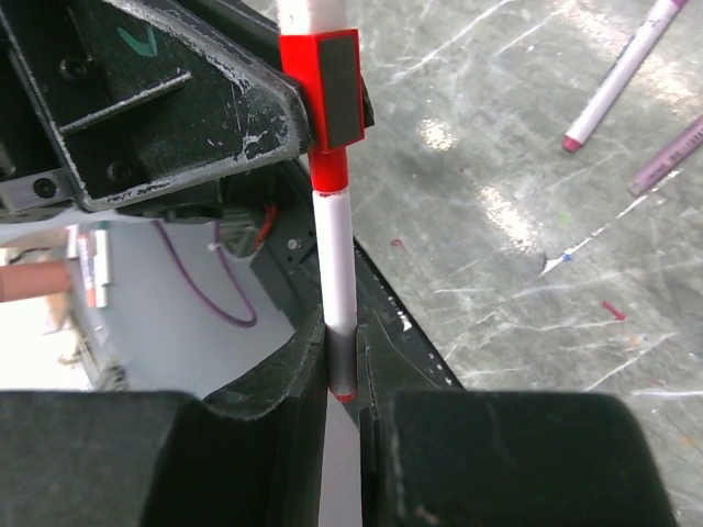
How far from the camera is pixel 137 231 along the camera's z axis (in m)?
0.629

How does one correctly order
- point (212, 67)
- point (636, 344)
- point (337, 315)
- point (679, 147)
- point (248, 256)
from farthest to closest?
point (248, 256), point (636, 344), point (679, 147), point (337, 315), point (212, 67)

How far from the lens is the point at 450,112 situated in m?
0.334

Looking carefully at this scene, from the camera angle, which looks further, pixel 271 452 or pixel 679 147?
pixel 679 147

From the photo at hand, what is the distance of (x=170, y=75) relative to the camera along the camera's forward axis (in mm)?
105

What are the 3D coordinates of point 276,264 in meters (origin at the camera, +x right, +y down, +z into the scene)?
(-0.089, 0.003, 0.461)

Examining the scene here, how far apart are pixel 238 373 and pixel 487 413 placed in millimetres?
533

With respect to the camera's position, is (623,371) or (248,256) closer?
(623,371)

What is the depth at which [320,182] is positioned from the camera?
102mm

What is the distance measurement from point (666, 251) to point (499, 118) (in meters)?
0.141

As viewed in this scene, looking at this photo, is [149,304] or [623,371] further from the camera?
[149,304]

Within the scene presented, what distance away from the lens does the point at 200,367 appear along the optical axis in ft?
1.878

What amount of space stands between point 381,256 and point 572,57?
20.7 centimetres

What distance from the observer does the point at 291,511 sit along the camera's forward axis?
0.070m

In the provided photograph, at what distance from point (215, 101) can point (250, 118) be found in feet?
0.039

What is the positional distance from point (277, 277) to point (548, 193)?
0.922 ft

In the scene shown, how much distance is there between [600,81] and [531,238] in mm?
110

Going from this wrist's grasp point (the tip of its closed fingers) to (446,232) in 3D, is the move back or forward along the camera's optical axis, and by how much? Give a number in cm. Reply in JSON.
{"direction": "forward", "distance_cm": 20.0}

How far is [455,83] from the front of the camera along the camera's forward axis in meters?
0.330

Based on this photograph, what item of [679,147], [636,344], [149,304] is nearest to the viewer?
[679,147]

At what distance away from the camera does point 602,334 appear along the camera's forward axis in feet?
0.953

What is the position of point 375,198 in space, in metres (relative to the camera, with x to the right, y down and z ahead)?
(0.014, -0.056, 0.385)

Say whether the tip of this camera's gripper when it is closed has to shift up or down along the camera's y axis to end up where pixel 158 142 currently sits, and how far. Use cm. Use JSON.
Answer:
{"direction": "up", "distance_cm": 5.2}

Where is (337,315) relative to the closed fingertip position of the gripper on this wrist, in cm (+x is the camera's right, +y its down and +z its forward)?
(-0.1, -0.3, -3.0)

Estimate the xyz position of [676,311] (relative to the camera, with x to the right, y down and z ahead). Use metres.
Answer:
(0.196, 0.031, 0.265)

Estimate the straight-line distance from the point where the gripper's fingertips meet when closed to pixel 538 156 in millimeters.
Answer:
220

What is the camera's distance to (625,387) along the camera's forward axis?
28.6 centimetres
